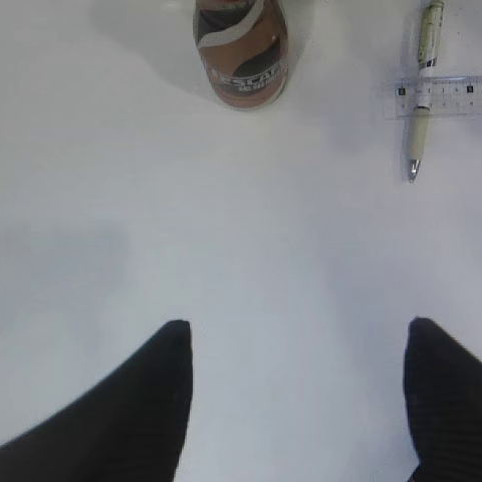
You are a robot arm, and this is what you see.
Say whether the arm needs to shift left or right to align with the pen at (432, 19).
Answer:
Should be right.
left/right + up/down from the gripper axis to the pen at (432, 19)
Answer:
Move the gripper 10.2 cm to the right and 8.3 cm up.
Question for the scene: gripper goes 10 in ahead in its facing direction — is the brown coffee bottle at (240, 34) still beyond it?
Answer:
no
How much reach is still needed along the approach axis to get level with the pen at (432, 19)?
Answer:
The pen at (432, 19): 30.1 cm.
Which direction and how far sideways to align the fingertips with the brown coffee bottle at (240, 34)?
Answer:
It comes to 2.9 cm to the left.
